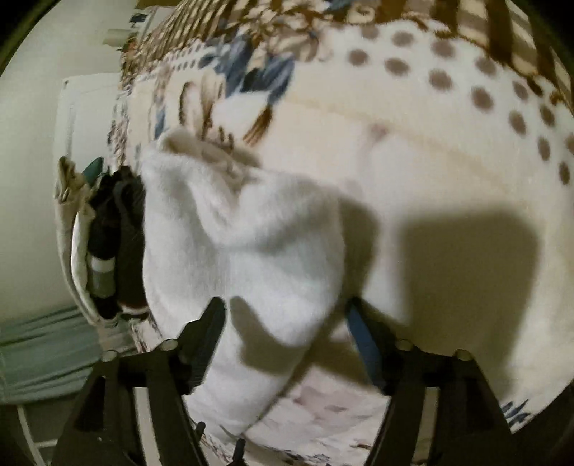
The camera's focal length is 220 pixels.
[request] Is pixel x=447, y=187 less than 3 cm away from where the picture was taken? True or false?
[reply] false
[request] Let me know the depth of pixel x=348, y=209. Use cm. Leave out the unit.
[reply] 10.5
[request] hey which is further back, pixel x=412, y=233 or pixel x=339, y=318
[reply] pixel x=339, y=318
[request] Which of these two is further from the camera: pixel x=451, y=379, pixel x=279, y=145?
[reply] pixel x=279, y=145
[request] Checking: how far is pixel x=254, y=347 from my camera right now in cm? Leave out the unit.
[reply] 12.3
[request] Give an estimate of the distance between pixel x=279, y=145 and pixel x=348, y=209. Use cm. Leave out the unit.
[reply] 5.7
